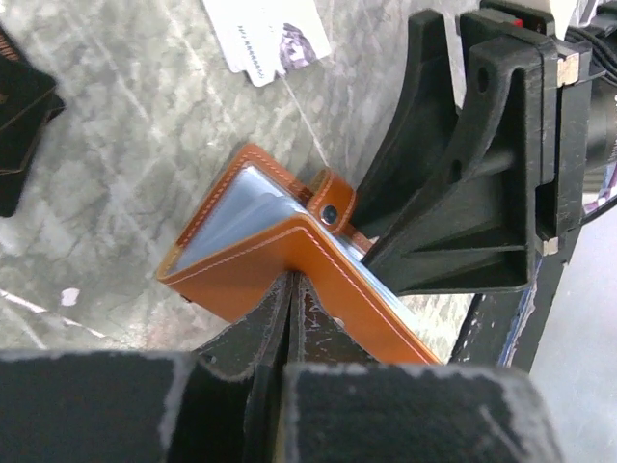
Measured left/right from the fingertips, the card holder seen at (221, 269) sits 0.027m left.
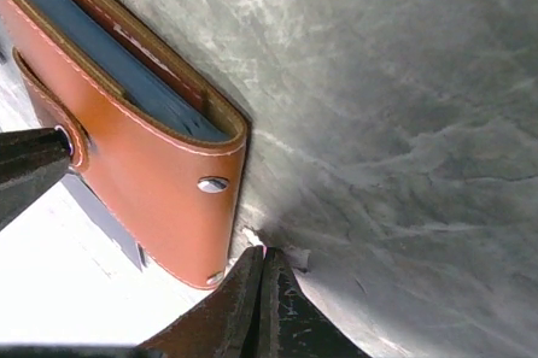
Measured left/right from the fingertips, the card holder seen at (161, 175) sits 0.025m left.
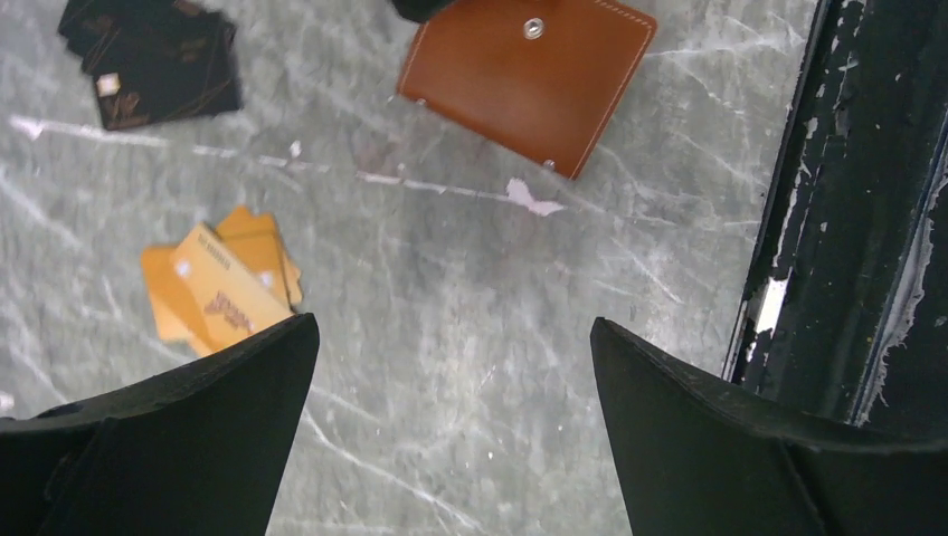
Measured left/right from the fingertips, the card holder seen at (521, 66) sits 0.028m right.
